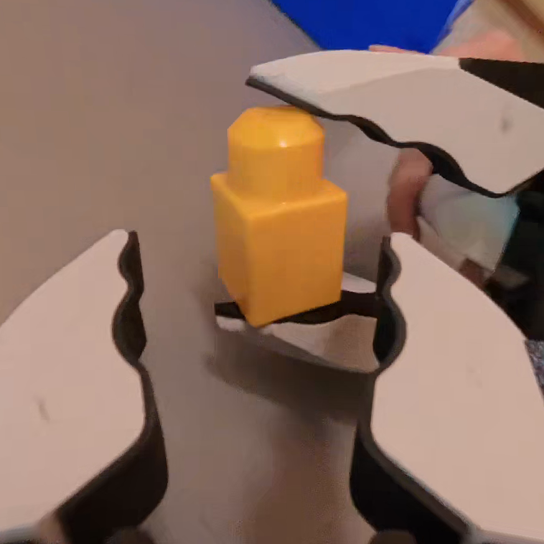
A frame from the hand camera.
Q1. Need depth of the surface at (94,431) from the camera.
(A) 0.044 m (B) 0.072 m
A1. B

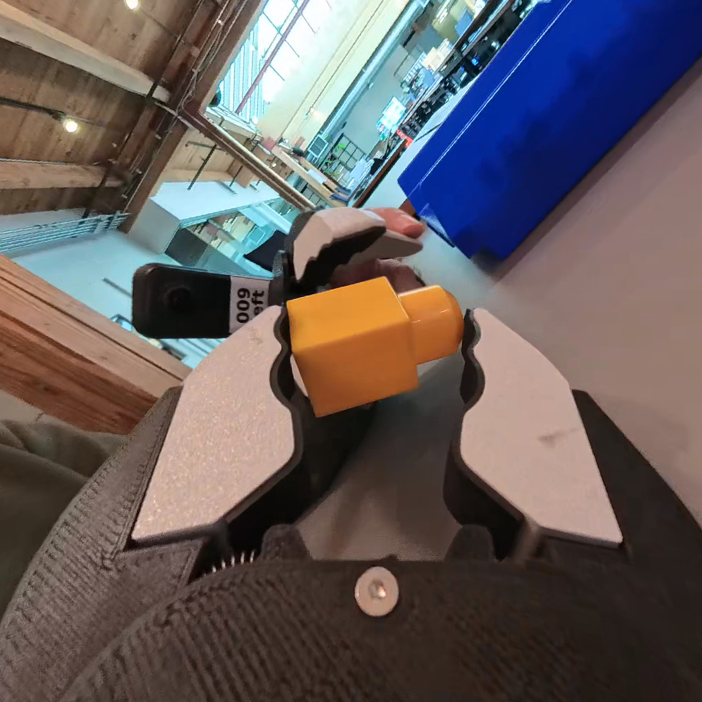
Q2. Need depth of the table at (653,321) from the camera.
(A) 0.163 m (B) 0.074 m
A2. A

